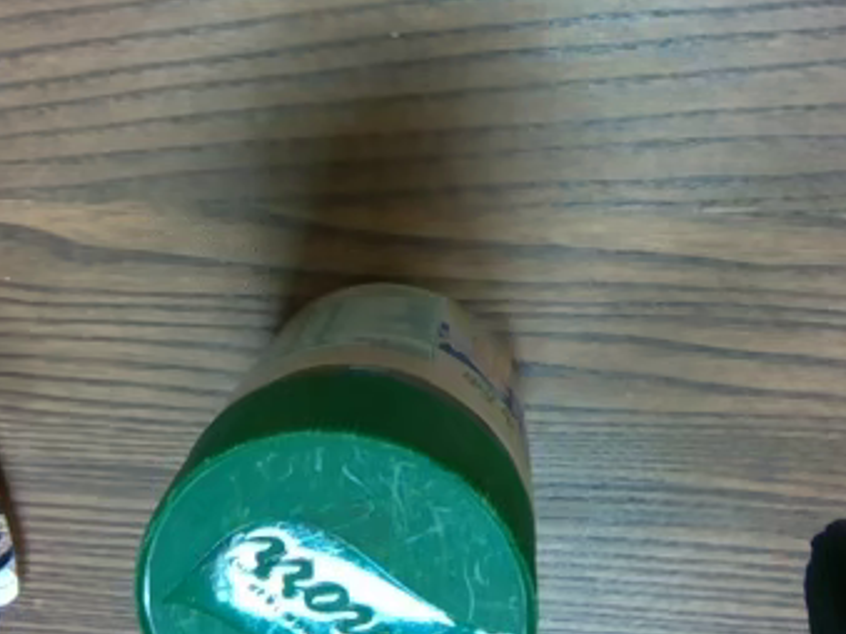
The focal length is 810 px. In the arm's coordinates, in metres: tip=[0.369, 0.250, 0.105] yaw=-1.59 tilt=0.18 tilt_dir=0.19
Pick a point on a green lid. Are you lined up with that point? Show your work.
Green lid: pixel (338, 567)
Spot straight below the gripper: (430, 437)
Offset right in the picture ≈ -0.014 m
Offset up in the picture ≈ -0.019 m
Picture right, in the arm's axes = (cos(yaw), sin(yaw)) = (cos(-1.59), sin(-1.59)) = (-0.019, -1.000)
Picture up, in the arm's axes = (-sin(yaw), cos(yaw)) = (1.000, -0.019)
Move = offset right × picture right + offset up × picture up = -0.014 × (-0.019, -1.000) + (-0.019) × (1.000, -0.019) = (-0.019, 0.014) m
Target = tip + move = (0.369, 0.250) + (-0.019, 0.014) = (0.350, 0.264) m
Distance to move = √((-0.019)² + 0.014²) = 0.024 m
Lined up (within 0.02 m)? 0.024 ≥ 0.02, so no
